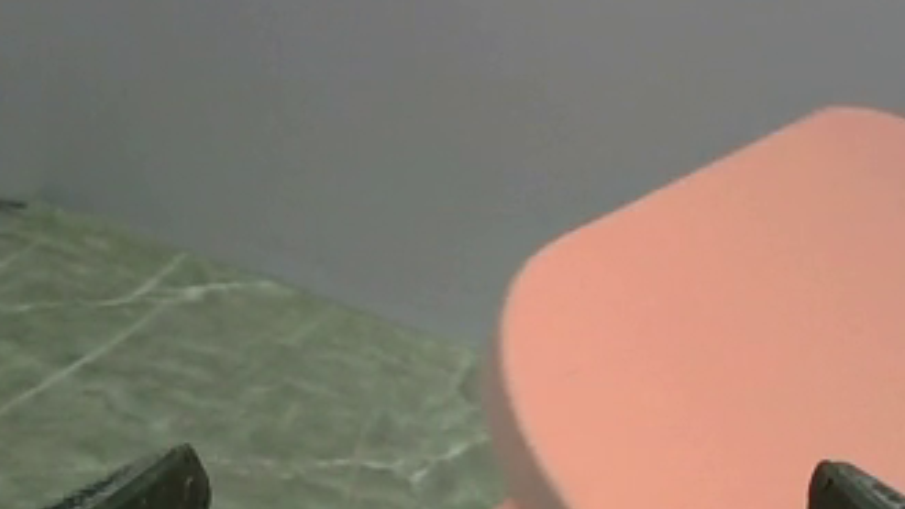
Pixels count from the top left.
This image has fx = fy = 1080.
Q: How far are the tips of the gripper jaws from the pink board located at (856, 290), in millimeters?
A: 232 millimeters
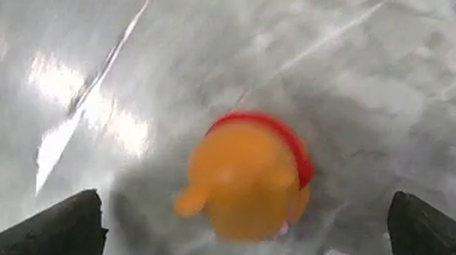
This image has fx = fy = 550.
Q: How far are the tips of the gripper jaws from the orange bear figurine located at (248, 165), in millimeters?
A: 40 millimeters
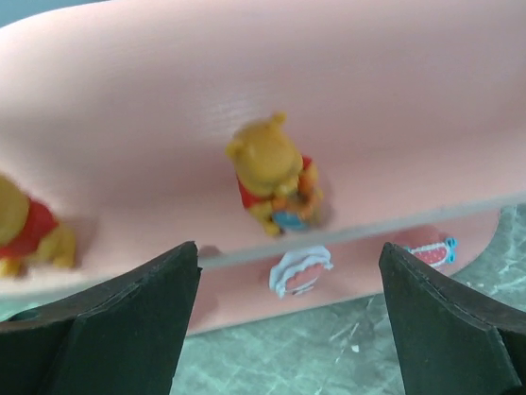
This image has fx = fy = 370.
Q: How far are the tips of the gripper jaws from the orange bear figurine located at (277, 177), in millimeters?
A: 38 millimeters
